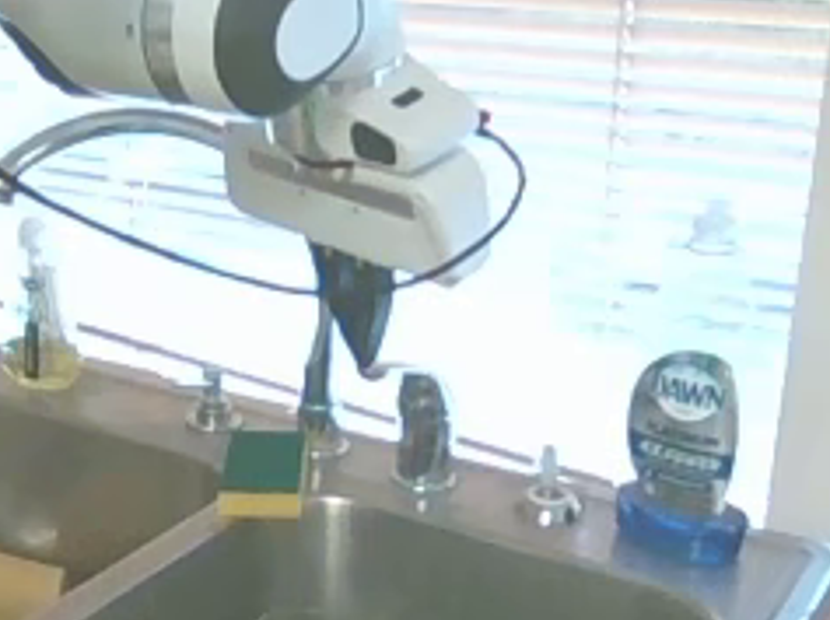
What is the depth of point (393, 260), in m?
0.828
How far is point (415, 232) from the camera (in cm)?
79.9
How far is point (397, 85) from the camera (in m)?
0.783
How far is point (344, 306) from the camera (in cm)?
90.6
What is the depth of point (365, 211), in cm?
82.3
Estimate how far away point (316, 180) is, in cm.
84.7
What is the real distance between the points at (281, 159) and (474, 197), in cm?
13.9
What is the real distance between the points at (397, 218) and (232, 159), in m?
0.147
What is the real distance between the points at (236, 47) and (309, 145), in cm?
13.2
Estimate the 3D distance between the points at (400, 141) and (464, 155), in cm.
4.9
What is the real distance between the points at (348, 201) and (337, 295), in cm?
8.9
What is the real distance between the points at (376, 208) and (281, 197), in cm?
8.6
